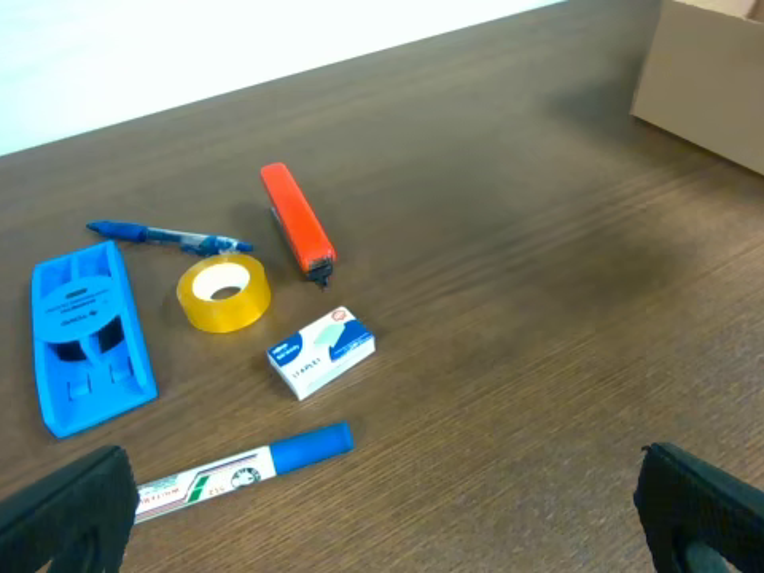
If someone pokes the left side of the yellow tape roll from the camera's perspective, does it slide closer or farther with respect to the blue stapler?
Farther
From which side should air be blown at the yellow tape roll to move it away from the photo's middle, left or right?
Right
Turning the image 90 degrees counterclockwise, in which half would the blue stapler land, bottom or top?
Bottom
